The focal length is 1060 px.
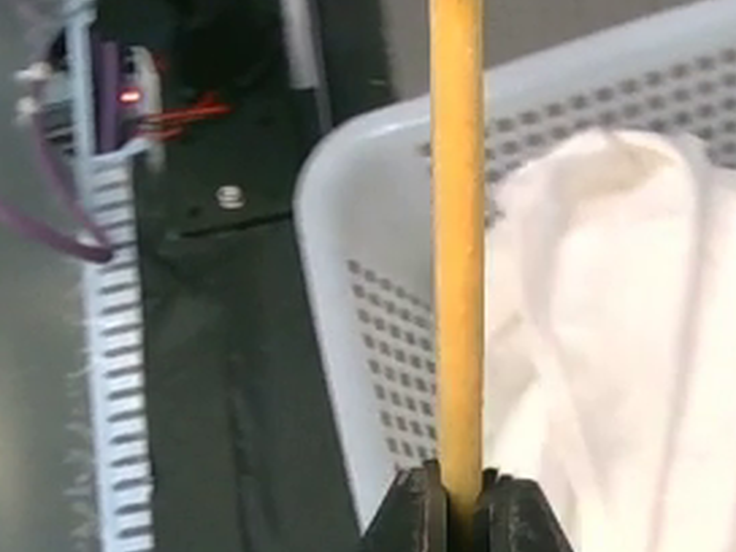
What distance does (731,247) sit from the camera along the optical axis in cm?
36.7

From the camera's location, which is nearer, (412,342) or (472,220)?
(472,220)

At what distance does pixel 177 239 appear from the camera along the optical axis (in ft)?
1.78

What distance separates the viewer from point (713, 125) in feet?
1.44

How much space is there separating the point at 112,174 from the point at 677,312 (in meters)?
0.32

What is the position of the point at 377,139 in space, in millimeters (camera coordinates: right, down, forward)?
(5, -52, 417)

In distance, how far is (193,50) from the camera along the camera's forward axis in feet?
1.66

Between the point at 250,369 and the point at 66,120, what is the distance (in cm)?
17.6

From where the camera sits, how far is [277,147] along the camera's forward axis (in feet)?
1.77

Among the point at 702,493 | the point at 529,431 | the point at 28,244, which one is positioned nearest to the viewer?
the point at 702,493

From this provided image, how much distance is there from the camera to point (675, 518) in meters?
0.36

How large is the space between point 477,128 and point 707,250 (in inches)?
10.43

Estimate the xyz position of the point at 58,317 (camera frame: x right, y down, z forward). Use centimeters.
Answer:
(-15.2, 2.2, 54.6)

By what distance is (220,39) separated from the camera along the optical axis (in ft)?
1.65

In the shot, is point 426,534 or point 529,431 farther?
point 529,431

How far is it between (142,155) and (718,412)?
33.3cm

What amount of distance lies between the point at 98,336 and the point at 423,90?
202mm

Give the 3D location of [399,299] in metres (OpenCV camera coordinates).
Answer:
(0.014, 0.010, 0.449)

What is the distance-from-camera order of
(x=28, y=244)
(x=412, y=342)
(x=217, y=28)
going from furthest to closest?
1. (x=28, y=244)
2. (x=217, y=28)
3. (x=412, y=342)

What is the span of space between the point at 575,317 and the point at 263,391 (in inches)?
7.17

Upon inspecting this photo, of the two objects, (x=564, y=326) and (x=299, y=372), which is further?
(x=299, y=372)

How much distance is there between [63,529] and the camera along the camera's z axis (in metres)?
0.51

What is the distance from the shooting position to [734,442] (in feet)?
1.14
